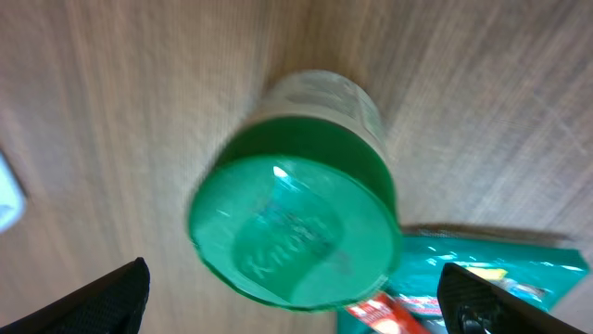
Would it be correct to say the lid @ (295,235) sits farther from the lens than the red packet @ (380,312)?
No.
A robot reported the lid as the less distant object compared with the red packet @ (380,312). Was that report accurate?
Yes.
